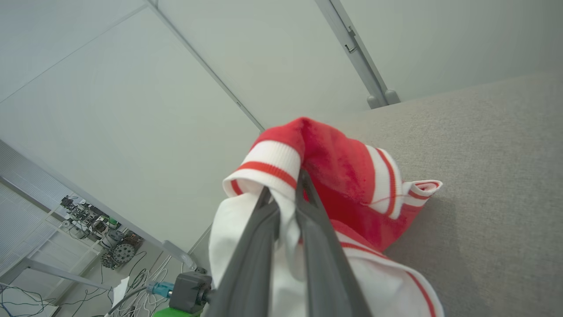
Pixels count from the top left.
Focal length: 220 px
In terms of distance from the camera, by what margin does the surface at (x=418, y=110) exceed the surface at (x=418, y=156), in inches? 3.0 in more distance.
How far off is the surface at (x=298, y=69) from the surface at (x=437, y=160), in inches? That's roughly 30.0 in.
Say the depth of the surface at (x=478, y=181). In inches, please. Roughly 8.7 in from the viewpoint.
What's the range from the camera to the surface at (x=368, y=33), in inches? It's 25.7 in away.
Depth reading at the surface at (x=437, y=160), in inches? It's 10.8 in away.
Is distance camera to the surface at (x=298, y=69) smaller than 22 in? No.
Q: distance between the surface at (x=458, y=299) and the surface at (x=418, y=156), in inches? ~7.1 in
distance from camera to the surface at (x=458, y=299), in inches? The surface at (x=458, y=299) sits about 6.7 in away.
